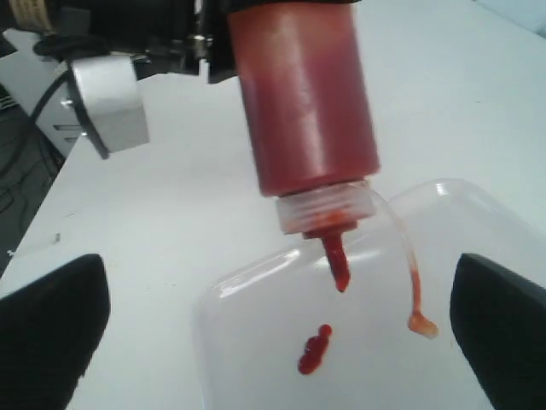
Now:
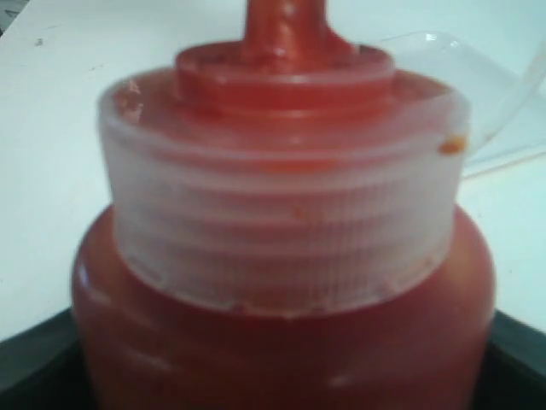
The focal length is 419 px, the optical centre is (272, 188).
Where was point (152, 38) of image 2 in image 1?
[157, 220]
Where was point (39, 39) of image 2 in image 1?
[57, 235]
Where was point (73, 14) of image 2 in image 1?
[89, 197]
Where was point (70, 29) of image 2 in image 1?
[85, 218]
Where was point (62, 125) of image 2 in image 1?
hidden
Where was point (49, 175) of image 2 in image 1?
out of view
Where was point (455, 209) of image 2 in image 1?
out of view
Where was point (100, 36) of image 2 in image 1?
[110, 223]
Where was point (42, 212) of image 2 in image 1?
out of view
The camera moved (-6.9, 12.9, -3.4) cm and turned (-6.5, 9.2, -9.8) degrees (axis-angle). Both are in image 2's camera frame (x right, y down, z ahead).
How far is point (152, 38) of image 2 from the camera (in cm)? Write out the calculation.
Match in image 1: (157, 220)
Lens distortion: small
With the camera's turn undone = (157, 220) rotated by (6.5, -9.2, 9.8) degrees = (81, 146)
Disparity in y = 146 - 38 = 108 px
Pixels from centre = 146 - 188 = -42 px
Depth = (focal length * move down - pixels from centre * move ahead) / disparity = (419 * 12.9 - (-42) * (-3.4)) / 108 = (5405.1 - 142.8) / 108 = 5262.3 / 108 = 48.7 cm
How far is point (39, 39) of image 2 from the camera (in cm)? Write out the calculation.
Match in image 1: (57, 235)
Lens distortion: small
With the camera's turn undone = (57, 235) rotated by (6.5, -9.2, 9.8) degrees = (-37, 143)
Disparity in y = 143 - 39 = 104 px
Pixels from centre = 143 - 188 = -45 px
Depth = (focal length * move down - pixels from centre * move ahead) / disparity = (419 * 12.9 - (-45) * (-3.4)) / 104 = (5405.1 - 153) / 104 = 5252.1 / 104 = 50.5 cm
